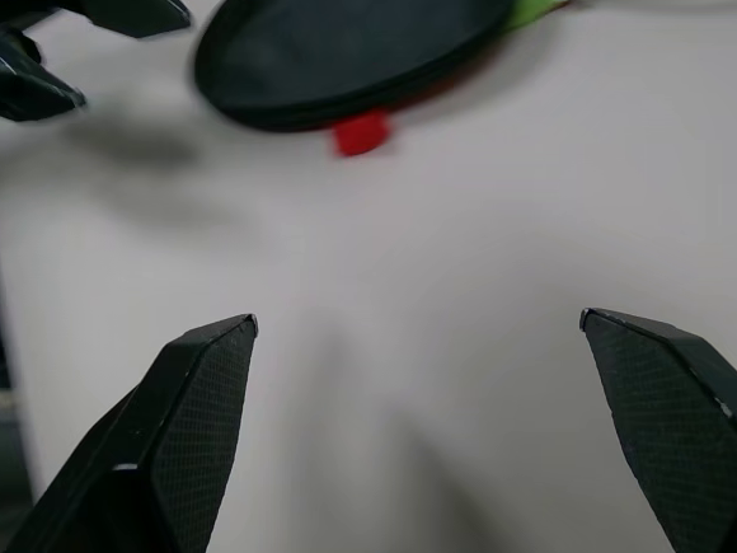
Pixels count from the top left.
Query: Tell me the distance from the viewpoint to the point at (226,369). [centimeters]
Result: 8.5cm
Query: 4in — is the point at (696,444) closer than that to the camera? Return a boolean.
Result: true
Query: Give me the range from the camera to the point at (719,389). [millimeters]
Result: 67mm
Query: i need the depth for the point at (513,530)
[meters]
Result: 0.122m
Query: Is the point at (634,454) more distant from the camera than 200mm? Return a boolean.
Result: false
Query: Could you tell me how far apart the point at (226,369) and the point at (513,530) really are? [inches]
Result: 3.4in
